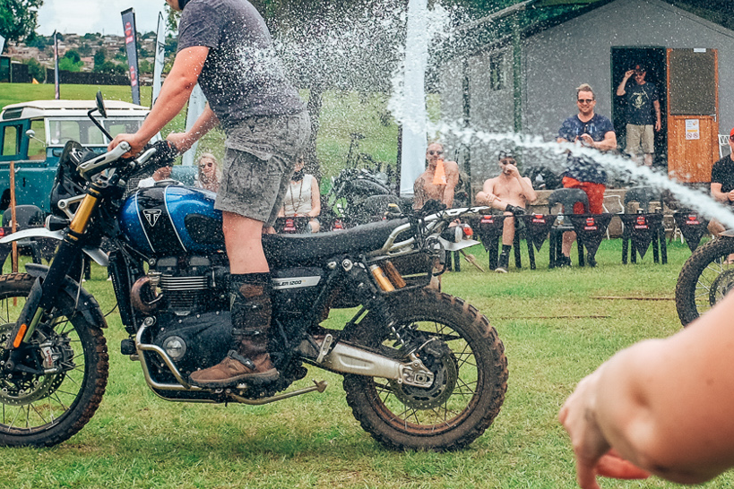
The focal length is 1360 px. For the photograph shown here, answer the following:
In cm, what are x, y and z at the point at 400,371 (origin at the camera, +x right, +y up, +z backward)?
(15, -54, -583)

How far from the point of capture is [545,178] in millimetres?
18478

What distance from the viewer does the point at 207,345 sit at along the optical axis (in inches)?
227

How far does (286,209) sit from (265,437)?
9.67 meters

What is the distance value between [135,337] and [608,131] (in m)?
12.2

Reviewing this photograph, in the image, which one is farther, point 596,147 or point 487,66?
point 487,66

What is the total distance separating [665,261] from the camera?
15.9m

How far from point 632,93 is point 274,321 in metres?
20.1

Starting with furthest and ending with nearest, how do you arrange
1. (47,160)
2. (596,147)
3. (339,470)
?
(47,160), (596,147), (339,470)

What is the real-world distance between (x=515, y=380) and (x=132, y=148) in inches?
113

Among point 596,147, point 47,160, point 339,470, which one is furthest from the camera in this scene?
point 47,160

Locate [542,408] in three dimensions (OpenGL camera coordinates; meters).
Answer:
(0.89, -0.83, -6.81)

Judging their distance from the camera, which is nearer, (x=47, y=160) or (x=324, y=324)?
(x=324, y=324)

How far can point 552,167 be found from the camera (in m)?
19.0

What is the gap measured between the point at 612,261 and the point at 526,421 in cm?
1000

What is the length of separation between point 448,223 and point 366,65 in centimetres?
3456

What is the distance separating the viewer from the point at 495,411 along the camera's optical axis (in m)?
5.86

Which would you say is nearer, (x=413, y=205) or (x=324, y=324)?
(x=324, y=324)

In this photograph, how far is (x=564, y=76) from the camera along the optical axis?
79.2 feet

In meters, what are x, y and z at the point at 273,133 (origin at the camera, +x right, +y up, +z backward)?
(-0.38, 0.46, -5.71)

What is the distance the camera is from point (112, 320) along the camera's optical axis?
414 inches

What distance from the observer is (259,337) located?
5.78 meters

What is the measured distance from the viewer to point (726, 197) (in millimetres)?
13190
